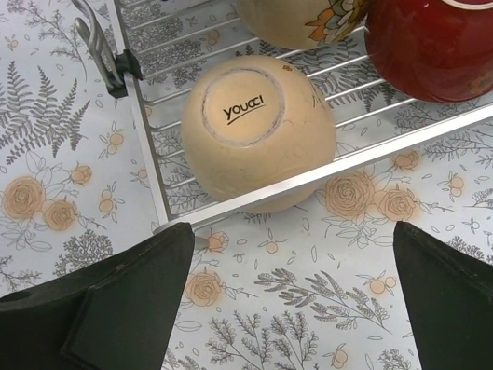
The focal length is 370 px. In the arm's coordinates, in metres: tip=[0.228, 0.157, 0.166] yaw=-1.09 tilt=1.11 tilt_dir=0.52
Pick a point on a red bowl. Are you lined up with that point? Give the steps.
Red bowl: pixel (449, 23)
Spot straight below the gripper: (311, 251)
Offset right in the picture: about 0.089 m
Offset up in the picture: about 0.128 m
Picture right, in the arm's axes = (cos(yaw), sin(yaw)) = (cos(-1.09), sin(-1.09)) = (0.462, -0.887)
Picture up, in the arm's axes = (-sin(yaw), cos(yaw)) = (0.887, 0.462)
Move = offset right * picture right + offset up * picture up = 0.089 * (0.462, -0.887) + 0.128 * (0.887, 0.462) = (0.155, -0.020) m
Target = tip + move = (0.228, 0.157) + (0.155, -0.020) = (0.383, 0.137) m
Length of the move = sqrt(0.155^2 + (-0.020)^2) = 0.156 m
Lined up (within 0.02 m)? 0.156 >= 0.02, so no
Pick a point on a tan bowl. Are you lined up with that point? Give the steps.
Tan bowl: pixel (259, 123)
Spot straight below the gripper: (311, 251)
Offset right in the picture: about -0.023 m
Offset up in the picture: about 0.065 m
Picture right, in the arm's axes = (cos(yaw), sin(yaw)) = (cos(-1.09), sin(-1.09)) = (0.462, -0.887)
Picture up, in the arm's axes = (-sin(yaw), cos(yaw)) = (0.887, 0.462)
Move = offset right * picture right + offset up * picture up = -0.023 * (0.462, -0.887) + 0.065 * (0.887, 0.462) = (0.047, 0.050) m
Target = tip + move = (0.228, 0.157) + (0.047, 0.050) = (0.275, 0.207) m
Length of the move = sqrt(0.047^2 + 0.050^2) = 0.069 m
Lined up (within 0.02 m)? 0.069 >= 0.02, so no
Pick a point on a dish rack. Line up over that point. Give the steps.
Dish rack: pixel (168, 40)
Spot straight below the gripper: (311, 251)
Offset right in the picture: about -0.134 m
Offset up in the picture: about 0.197 m
Picture right, in the arm's axes = (cos(yaw), sin(yaw)) = (cos(-1.09), sin(-1.09)) = (0.462, -0.887)
Picture up, in the arm's axes = (-sin(yaw), cos(yaw)) = (0.887, 0.462)
Move = offset right * picture right + offset up * picture up = -0.134 * (0.462, -0.887) + 0.197 * (0.887, 0.462) = (0.113, 0.210) m
Target = tip + move = (0.228, 0.157) + (0.113, 0.210) = (0.341, 0.367) m
Length of the move = sqrt(0.113^2 + 0.210^2) = 0.238 m
Already lined up (within 0.02 m)? 0.238 >= 0.02, so no
